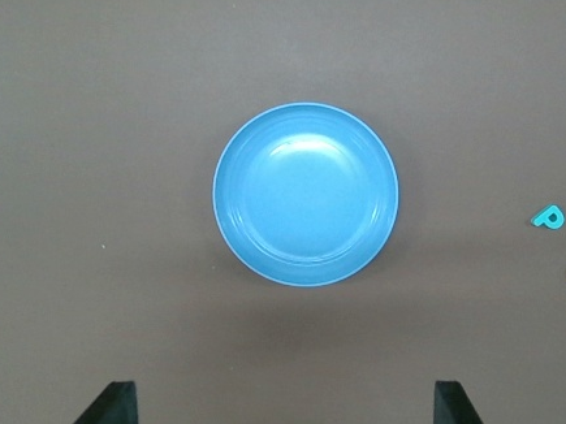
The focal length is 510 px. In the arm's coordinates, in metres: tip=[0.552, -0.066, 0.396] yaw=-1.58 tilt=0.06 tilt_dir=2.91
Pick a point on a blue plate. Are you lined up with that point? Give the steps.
Blue plate: at (305, 180)
Where the gripper would land: (314, 205)
Offset right in the image ~ -0.009 m
Offset up in the image ~ 0.029 m
Image right, in the arm's axes = (cos(yaw), sin(yaw)) = (cos(-1.58), sin(-1.58)) = (-0.009, -1.000)
Image up, in the arm's axes = (-sin(yaw), cos(yaw)) = (1.000, -0.009)
Move = offset right * image right + offset up * image up = -0.009 * (-0.009, -1.000) + 0.029 * (1.000, -0.009) = (0.029, 0.009) m
New position = tip + move = (0.552, -0.066) + (0.029, 0.009) = (0.581, -0.057) m
Distance to move = sqrt(0.029**2 + 0.009**2) = 0.030 m
Lined up (within 0.02 m)? 0.030 >= 0.02, so no
